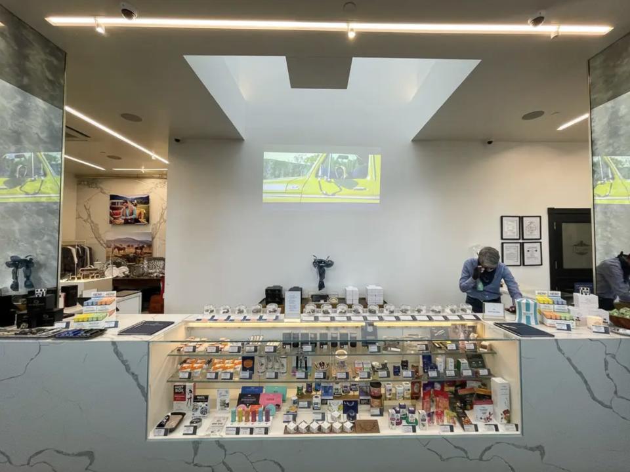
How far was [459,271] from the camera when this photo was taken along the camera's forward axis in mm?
4129

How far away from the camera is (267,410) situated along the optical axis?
5.49 feet

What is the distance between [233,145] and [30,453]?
11.9 ft

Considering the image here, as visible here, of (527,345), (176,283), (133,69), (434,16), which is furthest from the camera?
(176,283)

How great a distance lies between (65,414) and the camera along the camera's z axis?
148 centimetres

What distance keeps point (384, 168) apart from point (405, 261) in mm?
1384

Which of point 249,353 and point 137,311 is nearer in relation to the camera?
point 249,353

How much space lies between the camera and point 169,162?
4.08 meters

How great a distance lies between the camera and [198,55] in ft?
7.82

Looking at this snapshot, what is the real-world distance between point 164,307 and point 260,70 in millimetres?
3651

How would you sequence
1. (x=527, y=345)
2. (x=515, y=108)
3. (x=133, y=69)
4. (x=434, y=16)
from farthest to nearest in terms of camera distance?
(x=515, y=108)
(x=133, y=69)
(x=434, y=16)
(x=527, y=345)

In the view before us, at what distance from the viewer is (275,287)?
3.90 m

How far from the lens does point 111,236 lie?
6816mm

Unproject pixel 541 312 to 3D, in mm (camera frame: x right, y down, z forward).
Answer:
(1527, 516, 1934)

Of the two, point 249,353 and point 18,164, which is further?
point 18,164

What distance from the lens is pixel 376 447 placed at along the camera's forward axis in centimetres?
153

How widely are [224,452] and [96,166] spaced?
6.79m

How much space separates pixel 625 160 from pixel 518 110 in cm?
130

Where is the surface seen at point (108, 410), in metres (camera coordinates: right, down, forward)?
(-1.08, 0.91, 1.50)

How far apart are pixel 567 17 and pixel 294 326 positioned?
2.80 metres

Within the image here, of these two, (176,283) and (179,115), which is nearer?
(179,115)

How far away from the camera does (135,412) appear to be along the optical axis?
1498 mm

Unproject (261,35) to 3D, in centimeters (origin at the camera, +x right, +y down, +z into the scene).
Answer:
(-40, -148, 212)
